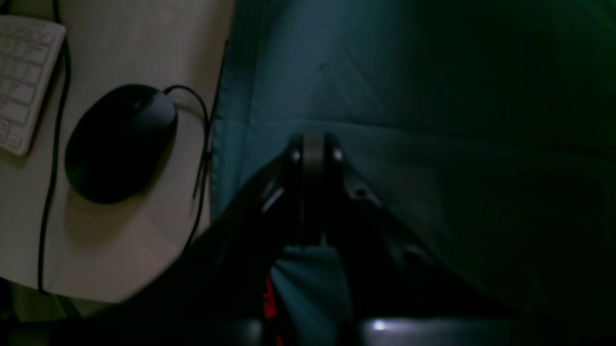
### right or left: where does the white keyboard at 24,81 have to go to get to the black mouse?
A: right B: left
A: right

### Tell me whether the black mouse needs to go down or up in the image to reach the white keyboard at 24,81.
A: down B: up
B: up

